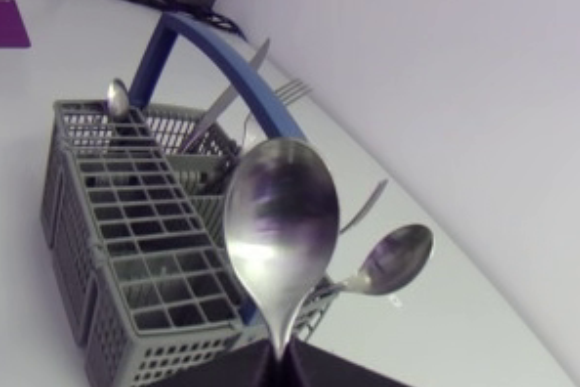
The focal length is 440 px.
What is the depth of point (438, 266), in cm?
64.7
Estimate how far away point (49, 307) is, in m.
0.312
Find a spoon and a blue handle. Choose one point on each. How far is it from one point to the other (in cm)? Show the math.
Spoon: pixel (284, 192), depth ≈ 10.5 cm
Blue handle: pixel (235, 75), depth ≈ 23.4 cm
Gap across the image ≈ 8.2 cm
Depth gap = 23.4 − 10.5 = 12.9 cm
Straight-line distance = √(gap across the image² + depth gap²) = √(8.2² + 12.9²) = 15.3 cm
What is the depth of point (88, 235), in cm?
23.2
